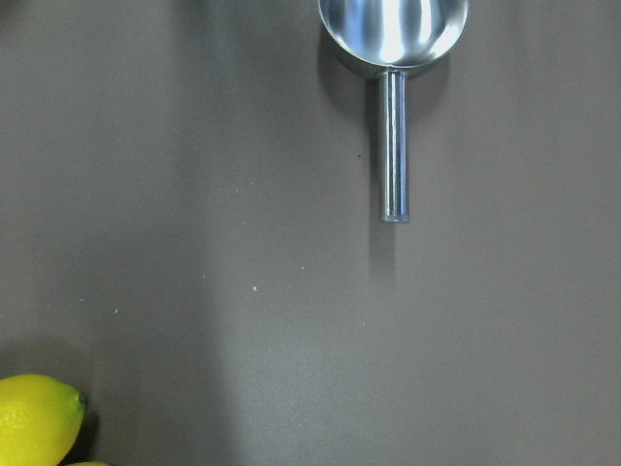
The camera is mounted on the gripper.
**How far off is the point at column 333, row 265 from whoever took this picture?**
12.8 inches

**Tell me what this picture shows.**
A shiny metal scoop with a straight handle lies on a plain grey-brown surface, with a yellow lemon-like fruit partly in view at the lower left.

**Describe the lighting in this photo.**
The lighting is soft and fairly dim, with bright reflections on the shiny metal.

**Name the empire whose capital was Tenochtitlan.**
The Aztec Empire

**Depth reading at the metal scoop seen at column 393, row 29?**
11.8 inches

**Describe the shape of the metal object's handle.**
It is a straight, slim cylinder.

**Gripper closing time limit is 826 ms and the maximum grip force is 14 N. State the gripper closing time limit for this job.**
826 ms

